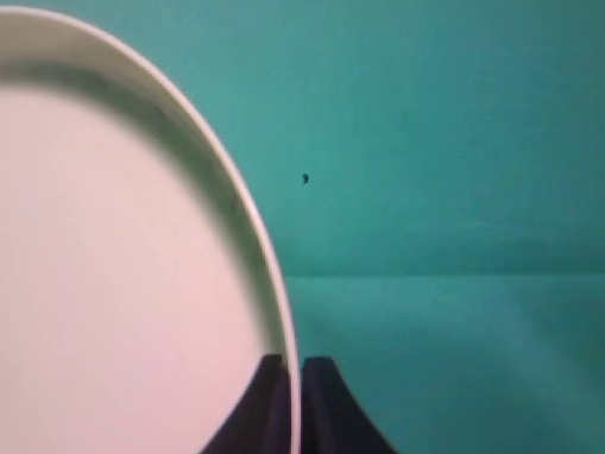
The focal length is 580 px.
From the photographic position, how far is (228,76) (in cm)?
24.7

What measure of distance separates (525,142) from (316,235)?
3.94 inches

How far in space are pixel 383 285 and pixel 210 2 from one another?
0.461 ft

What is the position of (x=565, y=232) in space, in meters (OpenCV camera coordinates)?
(0.113, 0.002, 0.253)

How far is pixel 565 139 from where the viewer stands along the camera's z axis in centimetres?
25.6

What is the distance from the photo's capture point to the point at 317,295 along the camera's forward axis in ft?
0.80

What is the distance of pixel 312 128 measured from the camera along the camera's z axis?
0.25 m

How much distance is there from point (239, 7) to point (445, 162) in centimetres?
11.0

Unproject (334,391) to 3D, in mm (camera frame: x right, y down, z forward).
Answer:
(5, 27, 95)

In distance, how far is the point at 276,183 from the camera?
245mm

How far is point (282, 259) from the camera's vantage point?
0.24m

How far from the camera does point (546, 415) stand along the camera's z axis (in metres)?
0.25

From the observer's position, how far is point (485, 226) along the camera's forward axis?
25.1 centimetres
